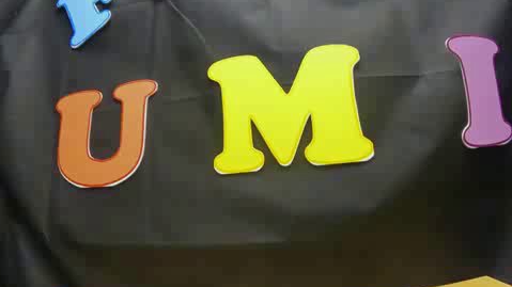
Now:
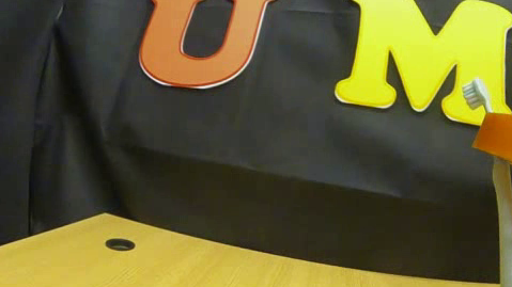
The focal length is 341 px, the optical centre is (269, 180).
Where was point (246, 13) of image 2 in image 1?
[132, 111]
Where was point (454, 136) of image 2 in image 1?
[322, 178]
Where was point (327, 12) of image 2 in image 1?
[195, 95]
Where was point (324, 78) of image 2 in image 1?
[204, 156]
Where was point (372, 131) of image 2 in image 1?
[252, 192]
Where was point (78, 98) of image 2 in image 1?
[19, 206]
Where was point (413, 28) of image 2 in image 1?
[267, 92]
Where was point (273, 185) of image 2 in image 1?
[185, 252]
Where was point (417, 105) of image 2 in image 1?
[283, 160]
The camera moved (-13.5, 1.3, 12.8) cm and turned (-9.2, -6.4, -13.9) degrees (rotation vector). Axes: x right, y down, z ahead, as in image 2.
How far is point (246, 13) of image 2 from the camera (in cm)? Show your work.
Same point in image 1: (132, 111)
Lens distortion: too large to triangulate
Depth: about 62.3 cm
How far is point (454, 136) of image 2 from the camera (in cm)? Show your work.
Same point in image 1: (322, 178)
Lens distortion: too large to triangulate
Depth: about 56.4 cm
